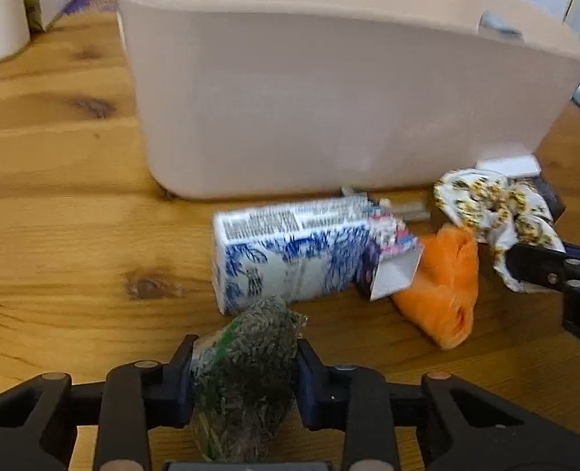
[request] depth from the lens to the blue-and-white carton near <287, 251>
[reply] about 168 mm
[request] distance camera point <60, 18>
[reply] about 375 mm
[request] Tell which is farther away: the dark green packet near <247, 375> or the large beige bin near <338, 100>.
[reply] the large beige bin
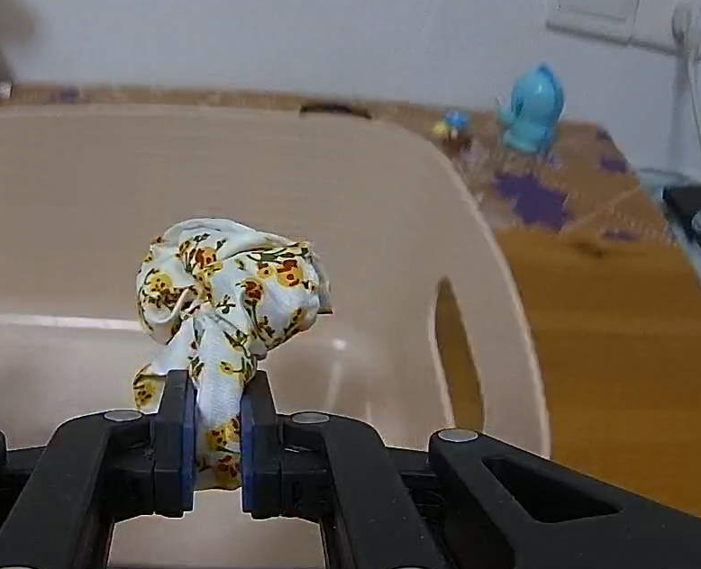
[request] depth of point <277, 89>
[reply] about 581 mm
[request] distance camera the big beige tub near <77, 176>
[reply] about 278 mm
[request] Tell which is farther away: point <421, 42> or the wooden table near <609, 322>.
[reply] point <421, 42>
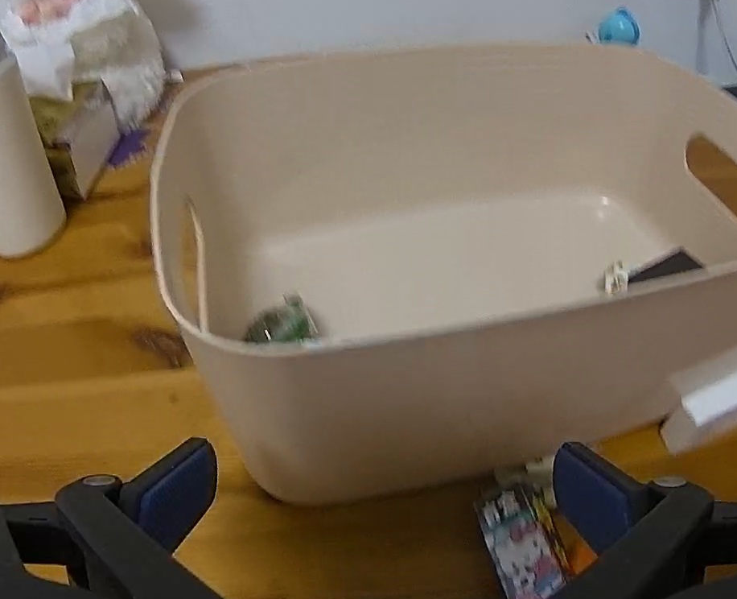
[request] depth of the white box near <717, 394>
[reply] about 243 mm
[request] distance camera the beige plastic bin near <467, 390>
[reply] about 186 mm
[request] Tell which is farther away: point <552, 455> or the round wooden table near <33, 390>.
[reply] the round wooden table near <33, 390>
